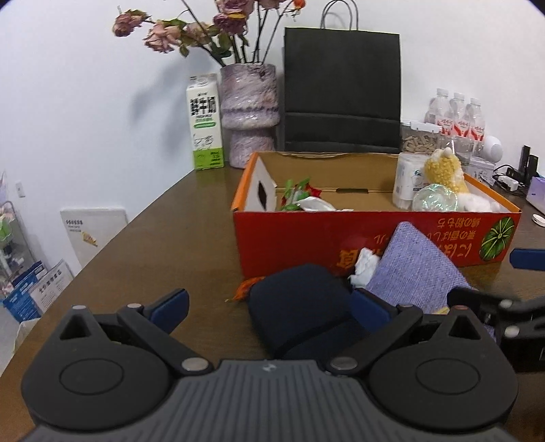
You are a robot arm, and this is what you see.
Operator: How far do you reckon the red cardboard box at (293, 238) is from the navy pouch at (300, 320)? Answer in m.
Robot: 0.073 metres
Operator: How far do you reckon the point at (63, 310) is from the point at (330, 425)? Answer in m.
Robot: 0.279 metres
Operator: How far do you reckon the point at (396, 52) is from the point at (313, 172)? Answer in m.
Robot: 0.339 metres
